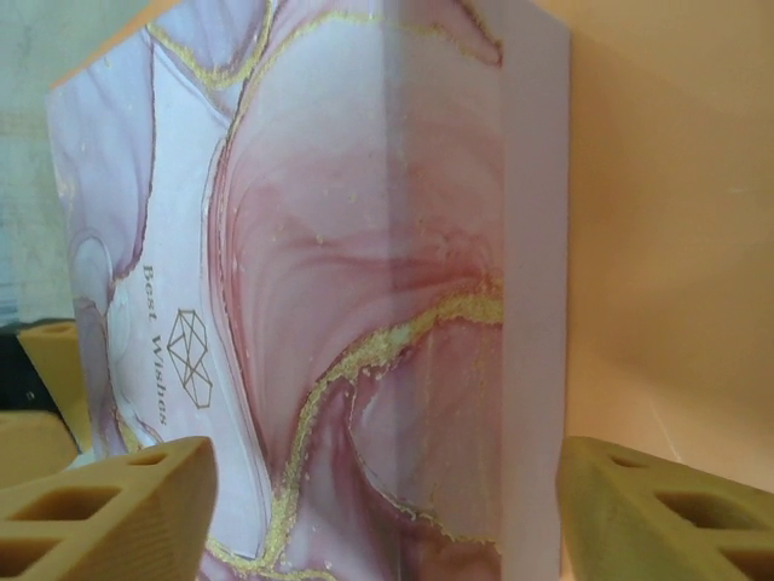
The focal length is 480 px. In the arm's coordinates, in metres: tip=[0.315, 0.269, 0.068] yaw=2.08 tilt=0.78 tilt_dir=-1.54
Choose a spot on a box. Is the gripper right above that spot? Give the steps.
Box: at (312, 193)
Going straight down, the gripper lands at: (387, 459)
Gap right in the picture ~ 0.001 m
Gap up in the picture ~ 0.051 m
Picture right, in the arm's axes = (cos(yaw), sin(yaw)) = (cos(2.08), sin(2.08)) = (-0.487, 0.873)
Picture up, in the arm's axes = (-sin(yaw), cos(yaw)) = (-0.873, -0.487)
Move = gap right * picture right + gap up * picture up = 0.001 * (-0.487, 0.873) + 0.051 * (-0.873, -0.487) = (-0.045, -0.024) m
Goal = tip + move = (0.315, 0.269) + (-0.045, -0.024) = (0.270, 0.245) m
Distance to move = sqrt((-0.045)**2 + (-0.024)**2) = 0.051 m
Lined up (within 0.02 m)? 0.051 >= 0.02, so no
